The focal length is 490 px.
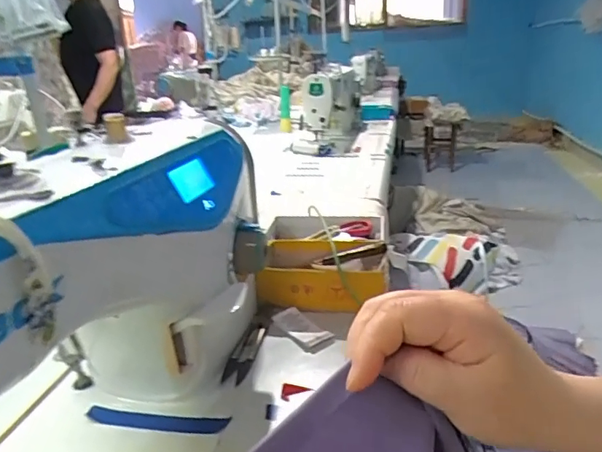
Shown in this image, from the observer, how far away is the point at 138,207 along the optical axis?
319 millimetres

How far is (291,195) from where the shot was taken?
1.05m

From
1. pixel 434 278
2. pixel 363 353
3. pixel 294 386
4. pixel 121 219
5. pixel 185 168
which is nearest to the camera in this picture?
pixel 363 353

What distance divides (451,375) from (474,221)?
2.34 m

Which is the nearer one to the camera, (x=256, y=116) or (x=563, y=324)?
(x=563, y=324)

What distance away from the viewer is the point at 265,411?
16.13 inches

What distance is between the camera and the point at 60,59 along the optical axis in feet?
7.40

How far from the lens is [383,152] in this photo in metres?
1.41

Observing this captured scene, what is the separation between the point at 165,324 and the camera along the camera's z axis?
1.265 feet

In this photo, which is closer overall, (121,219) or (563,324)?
(121,219)

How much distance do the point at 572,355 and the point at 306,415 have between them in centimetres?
65.7

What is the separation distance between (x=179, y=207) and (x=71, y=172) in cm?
7.6

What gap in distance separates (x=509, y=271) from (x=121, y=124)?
2.13 metres

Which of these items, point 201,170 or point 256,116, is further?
point 256,116

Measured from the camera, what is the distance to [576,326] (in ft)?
5.80

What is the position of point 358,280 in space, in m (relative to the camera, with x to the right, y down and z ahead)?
(0.062, 0.058, 0.524)

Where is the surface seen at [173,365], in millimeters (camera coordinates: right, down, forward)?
(-107, 116, 407)

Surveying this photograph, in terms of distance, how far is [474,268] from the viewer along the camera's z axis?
130.1 cm

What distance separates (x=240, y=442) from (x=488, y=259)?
1097 mm

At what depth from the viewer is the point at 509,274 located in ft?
7.14

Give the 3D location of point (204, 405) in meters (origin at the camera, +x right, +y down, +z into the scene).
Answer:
(-0.083, 0.154, 0.420)

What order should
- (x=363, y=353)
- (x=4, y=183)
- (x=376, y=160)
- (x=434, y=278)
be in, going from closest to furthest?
(x=363, y=353) < (x=4, y=183) < (x=434, y=278) < (x=376, y=160)
